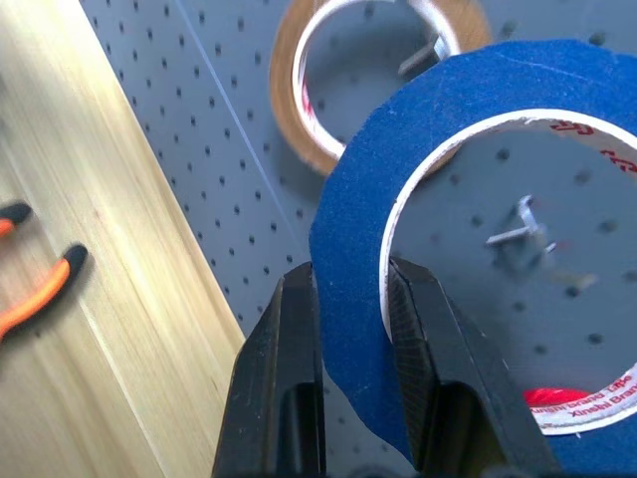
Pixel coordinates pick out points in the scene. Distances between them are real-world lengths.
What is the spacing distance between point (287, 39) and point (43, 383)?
9.72 inches

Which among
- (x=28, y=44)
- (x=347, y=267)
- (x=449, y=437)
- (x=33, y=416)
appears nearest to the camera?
(x=449, y=437)

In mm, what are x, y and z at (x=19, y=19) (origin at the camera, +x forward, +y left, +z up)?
(296, 223, 167)

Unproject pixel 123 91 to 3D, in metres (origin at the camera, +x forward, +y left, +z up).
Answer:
(0.341, 0.166, 0.129)

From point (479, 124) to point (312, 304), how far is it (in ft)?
0.19

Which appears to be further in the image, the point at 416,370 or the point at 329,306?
the point at 329,306

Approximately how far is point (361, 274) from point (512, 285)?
144mm

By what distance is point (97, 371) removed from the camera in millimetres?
256

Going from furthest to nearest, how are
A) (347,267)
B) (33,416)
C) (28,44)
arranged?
(28,44)
(33,416)
(347,267)

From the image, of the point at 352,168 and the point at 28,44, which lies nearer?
the point at 352,168

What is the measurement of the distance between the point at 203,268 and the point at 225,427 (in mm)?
279

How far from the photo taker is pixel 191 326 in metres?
0.31

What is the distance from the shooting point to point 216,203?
328 millimetres

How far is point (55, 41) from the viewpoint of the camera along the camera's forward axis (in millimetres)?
308

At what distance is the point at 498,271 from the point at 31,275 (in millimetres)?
279

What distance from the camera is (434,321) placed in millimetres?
71

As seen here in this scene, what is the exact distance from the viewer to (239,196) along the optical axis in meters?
0.31

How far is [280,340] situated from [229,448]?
0.02m

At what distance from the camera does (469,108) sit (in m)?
0.09

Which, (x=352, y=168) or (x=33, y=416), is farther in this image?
(x=33, y=416)

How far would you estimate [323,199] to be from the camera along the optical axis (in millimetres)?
99

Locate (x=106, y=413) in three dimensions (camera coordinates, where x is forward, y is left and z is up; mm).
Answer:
(253, 135, -113)

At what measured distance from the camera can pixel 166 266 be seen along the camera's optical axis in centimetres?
30.8
